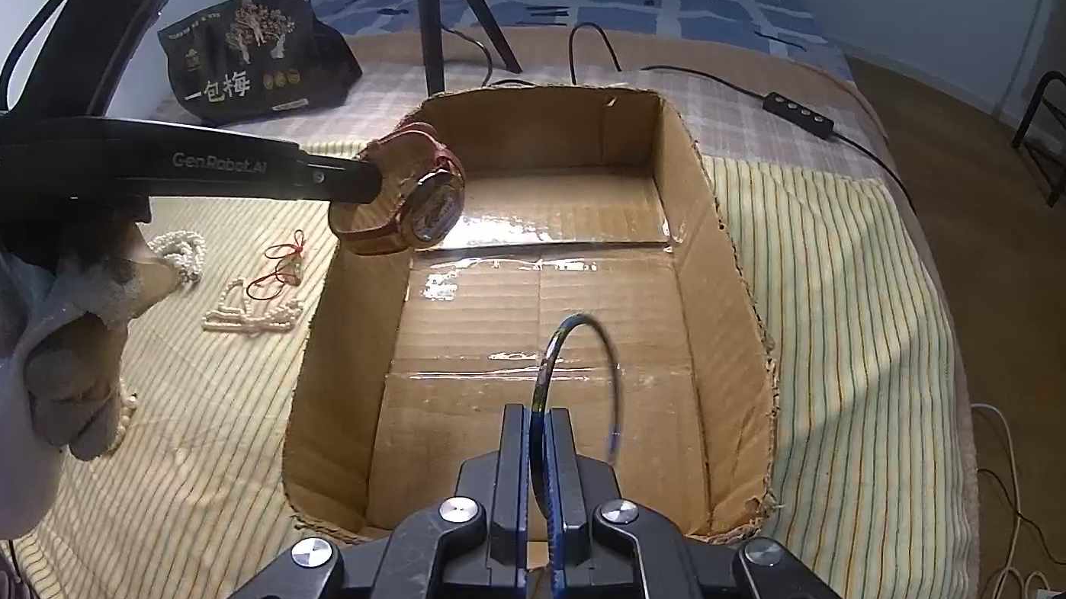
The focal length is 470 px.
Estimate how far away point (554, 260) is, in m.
0.273
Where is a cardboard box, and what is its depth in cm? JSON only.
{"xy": [589, 210], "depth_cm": 29.2}
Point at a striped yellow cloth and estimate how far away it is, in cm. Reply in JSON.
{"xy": [156, 530], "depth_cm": 18.6}
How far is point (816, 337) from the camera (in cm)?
22.6
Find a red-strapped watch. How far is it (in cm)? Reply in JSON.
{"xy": [419, 203], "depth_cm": 17.8}
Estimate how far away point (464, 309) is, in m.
0.258
